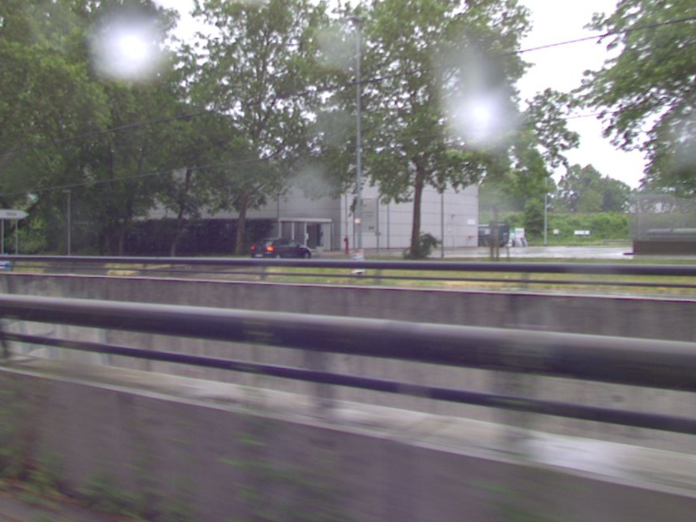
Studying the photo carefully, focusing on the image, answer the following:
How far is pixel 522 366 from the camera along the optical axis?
1088cm

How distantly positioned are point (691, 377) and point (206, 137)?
4746 cm

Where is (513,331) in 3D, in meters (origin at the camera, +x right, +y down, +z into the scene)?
(2.20, 0.91, 10.90)

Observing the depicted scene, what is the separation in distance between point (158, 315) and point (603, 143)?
26899mm

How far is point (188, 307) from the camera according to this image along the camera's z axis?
47.5 ft

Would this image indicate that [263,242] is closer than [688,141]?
No

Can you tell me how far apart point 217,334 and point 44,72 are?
25083mm

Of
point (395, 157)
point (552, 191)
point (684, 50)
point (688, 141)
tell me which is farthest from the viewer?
point (395, 157)

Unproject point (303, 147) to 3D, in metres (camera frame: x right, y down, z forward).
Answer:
(-2.82, -6.91, 48.88)

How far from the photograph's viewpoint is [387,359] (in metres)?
12.1

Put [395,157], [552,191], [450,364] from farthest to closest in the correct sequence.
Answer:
[395,157] → [552,191] → [450,364]

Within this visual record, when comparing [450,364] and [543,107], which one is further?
[543,107]

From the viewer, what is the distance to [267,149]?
168ft

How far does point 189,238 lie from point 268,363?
47.0m

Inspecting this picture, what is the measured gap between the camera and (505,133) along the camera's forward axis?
34584 millimetres

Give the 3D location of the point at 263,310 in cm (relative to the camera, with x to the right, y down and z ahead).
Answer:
(-147, 82, 1346)

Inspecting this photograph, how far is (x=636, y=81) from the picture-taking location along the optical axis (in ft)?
110

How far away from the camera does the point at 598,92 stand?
118 ft

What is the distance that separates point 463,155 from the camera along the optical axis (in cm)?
3856

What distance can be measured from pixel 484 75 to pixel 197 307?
2996cm

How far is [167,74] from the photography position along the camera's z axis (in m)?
53.0

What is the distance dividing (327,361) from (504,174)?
22657 mm

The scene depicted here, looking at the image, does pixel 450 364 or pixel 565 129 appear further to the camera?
pixel 565 129
